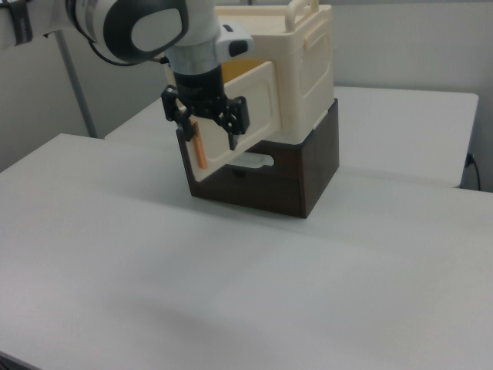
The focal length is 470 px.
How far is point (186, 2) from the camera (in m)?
0.60
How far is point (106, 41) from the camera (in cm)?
56.5
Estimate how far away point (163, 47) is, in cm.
59.6
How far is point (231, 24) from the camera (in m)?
0.71
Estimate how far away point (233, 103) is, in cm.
74.3
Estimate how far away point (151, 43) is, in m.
0.58
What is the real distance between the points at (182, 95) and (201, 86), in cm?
4.3
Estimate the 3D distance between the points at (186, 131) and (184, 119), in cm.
3.6
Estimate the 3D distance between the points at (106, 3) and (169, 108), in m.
0.26
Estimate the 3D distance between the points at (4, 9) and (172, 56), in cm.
21.5
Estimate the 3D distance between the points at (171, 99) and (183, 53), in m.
0.14
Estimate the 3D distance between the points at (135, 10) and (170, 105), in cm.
24.6
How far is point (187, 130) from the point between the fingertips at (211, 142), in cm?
4.7
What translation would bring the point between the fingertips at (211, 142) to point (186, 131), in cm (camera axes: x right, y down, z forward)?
-4.4, -1.8, -1.3
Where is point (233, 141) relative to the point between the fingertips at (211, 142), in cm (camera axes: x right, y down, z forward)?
4.1, 0.2, -3.2
